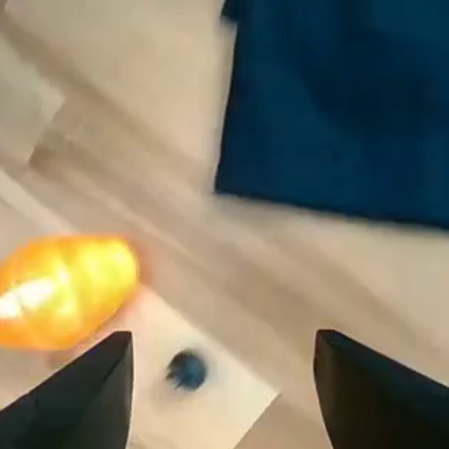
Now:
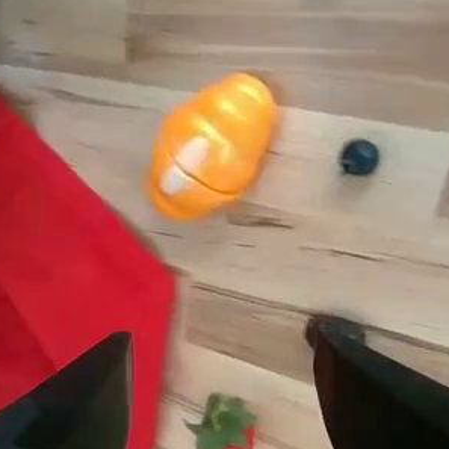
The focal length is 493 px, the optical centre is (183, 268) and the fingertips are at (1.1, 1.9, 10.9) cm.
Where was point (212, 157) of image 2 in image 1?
[54, 304]
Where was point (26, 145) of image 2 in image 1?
out of view
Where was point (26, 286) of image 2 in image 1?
out of view
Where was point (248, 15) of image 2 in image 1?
[150, 192]
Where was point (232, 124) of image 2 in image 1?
[87, 282]
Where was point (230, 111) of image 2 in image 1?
[91, 270]
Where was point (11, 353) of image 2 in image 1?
out of view
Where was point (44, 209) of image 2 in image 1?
out of view
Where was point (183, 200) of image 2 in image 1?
[7, 329]
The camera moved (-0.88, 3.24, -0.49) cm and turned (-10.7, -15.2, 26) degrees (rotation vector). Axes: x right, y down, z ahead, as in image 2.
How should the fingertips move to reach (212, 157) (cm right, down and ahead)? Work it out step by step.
Same point in image 1: (54, 304)
Lens distortion: small
With the camera's turn undone = (54, 304) rotated by (10.7, 15.2, -26) degrees = (191, 237)
Shift in y = 237 - 157 = 80 px
Pixels from centre = 237 - 268 = -31 px
Depth = (focal length · move down - pixels from centre · move ahead) / shift = (493 · 3.24 - (-31) · (-0.49)) / 80 = (1597.32 - 15.19) / 80 = 1582.13 / 80 = 19.8 cm
Right of the camera = (x - centre x) · depth / focal length = (212 - 183) · 19.8 / 493 = 1.2 cm
Down from the camera = (y - centre y) · depth / focal length = (157 - 268) · 19.8 / 493 = -4.5 cm
Offset = (right, down, depth) - fingertips = (1.2, -4.5, 19.8) - (1.1, 1.9, 10.9) = (0.1, -6.4, 8.9) cm
Is that point where the fingertips would close? no
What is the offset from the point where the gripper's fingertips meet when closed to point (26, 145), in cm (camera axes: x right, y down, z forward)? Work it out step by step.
Same point in image 1: out of view, so can't triangulate
Estimated depth ≈ 25.8 cm
Right of the camera = (x - centre x) · depth / focal length = (26 - 183) · 25.8 / 493 = -8.2 cm
Down from the camera = (y - centre y) · depth / focal length = (145 - 268) · 25.8 / 493 = -6.4 cm
Offset = (right, down, depth) - fingertips = (-8.2, -6.4, 25.8) - (1.1, 1.9, 10.9) = (-9.3, -8.3, 14.9) cm
Is that point where the fingertips would close? no
